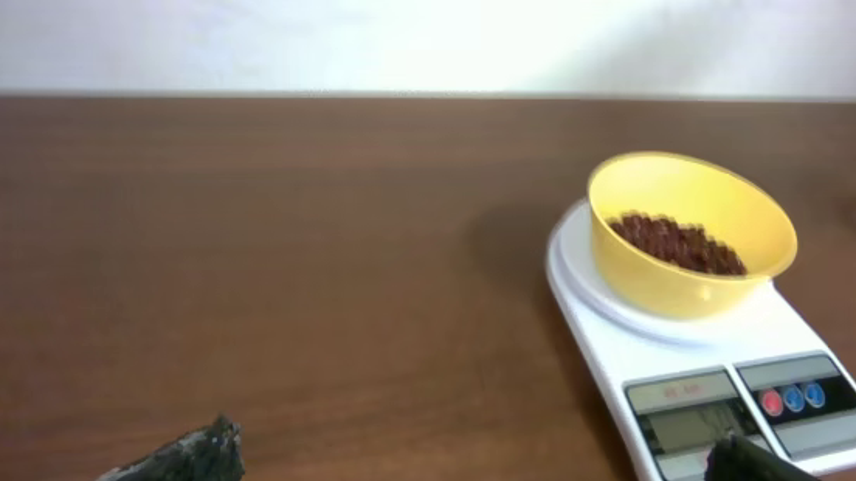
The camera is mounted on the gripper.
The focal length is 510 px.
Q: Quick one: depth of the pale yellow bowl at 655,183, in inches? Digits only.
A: 14.1
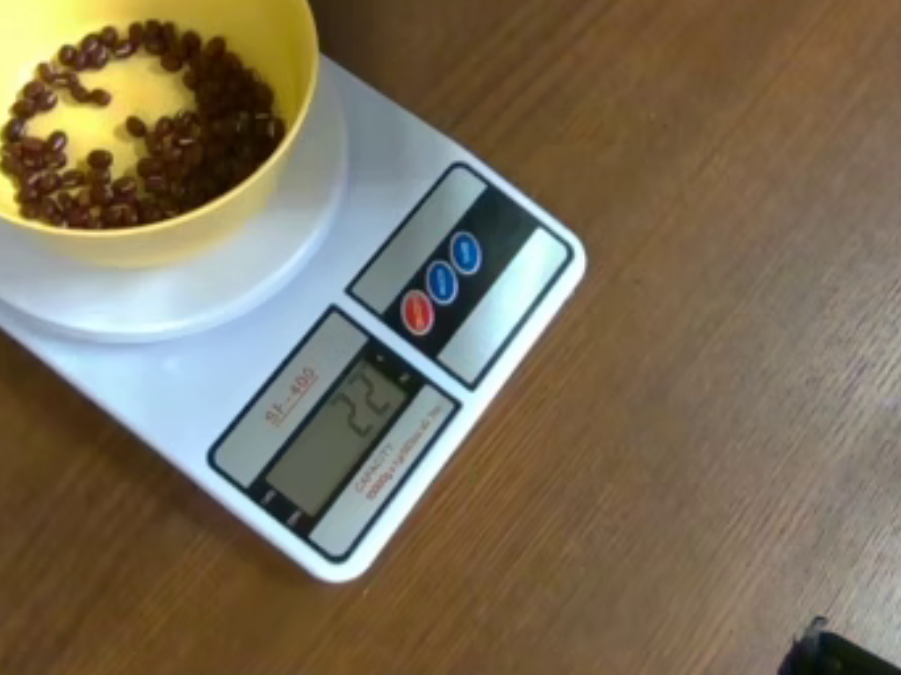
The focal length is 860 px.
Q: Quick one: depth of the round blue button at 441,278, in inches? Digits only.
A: 11.9
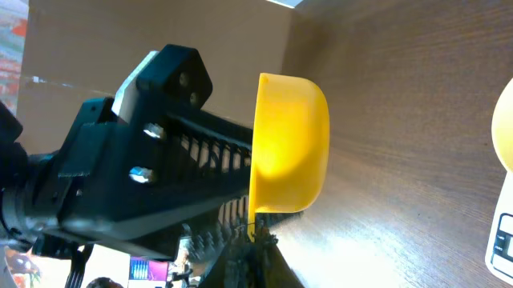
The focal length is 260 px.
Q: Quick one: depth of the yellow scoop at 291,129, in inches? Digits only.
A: 3.8
